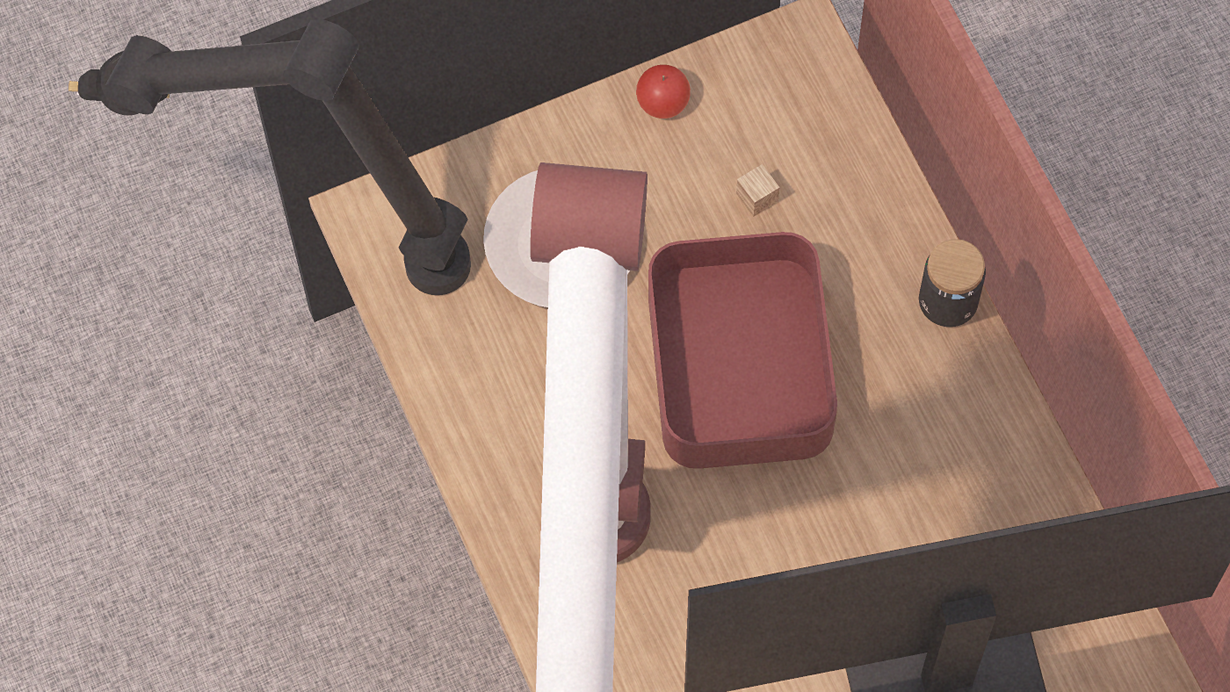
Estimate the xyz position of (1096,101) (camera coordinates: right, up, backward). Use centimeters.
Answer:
(71.5, 36.3, -465.8)

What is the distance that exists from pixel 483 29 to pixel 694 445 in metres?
0.65

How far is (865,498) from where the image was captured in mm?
3714

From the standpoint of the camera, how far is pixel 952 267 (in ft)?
12.15

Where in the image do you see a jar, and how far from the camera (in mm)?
(952, 283), 3697 mm

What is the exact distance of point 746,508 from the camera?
3711 mm

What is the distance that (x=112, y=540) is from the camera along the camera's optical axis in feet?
14.47

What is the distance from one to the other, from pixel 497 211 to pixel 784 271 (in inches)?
14.08

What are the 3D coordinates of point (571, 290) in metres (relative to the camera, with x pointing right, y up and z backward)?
(-0.041, 0.052, -2.942)

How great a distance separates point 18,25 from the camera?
185.92 inches

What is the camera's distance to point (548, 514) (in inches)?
116.22

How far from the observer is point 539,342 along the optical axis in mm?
3793

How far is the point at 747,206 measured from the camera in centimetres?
385.5

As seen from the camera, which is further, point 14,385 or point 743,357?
point 14,385

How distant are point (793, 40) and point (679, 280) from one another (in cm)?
36.1

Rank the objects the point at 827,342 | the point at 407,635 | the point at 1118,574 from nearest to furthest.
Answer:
the point at 1118,574
the point at 827,342
the point at 407,635

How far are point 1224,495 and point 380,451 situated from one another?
1564mm
